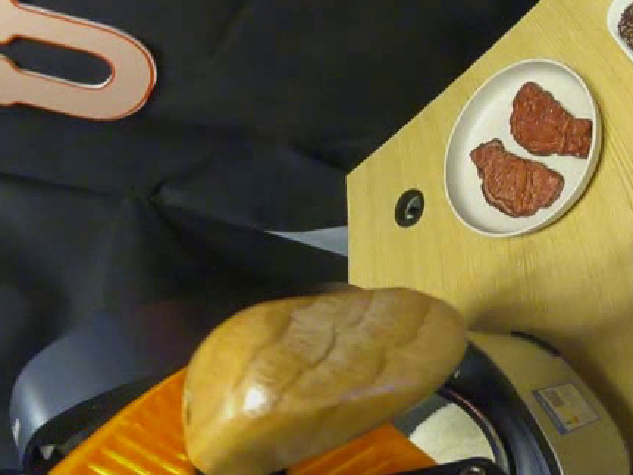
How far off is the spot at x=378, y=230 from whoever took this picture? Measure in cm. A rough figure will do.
75
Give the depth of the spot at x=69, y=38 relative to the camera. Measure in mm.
556
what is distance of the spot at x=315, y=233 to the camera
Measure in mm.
1245
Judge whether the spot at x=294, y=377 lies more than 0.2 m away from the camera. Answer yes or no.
no
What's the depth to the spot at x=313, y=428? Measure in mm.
82
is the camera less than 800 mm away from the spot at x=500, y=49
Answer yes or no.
yes
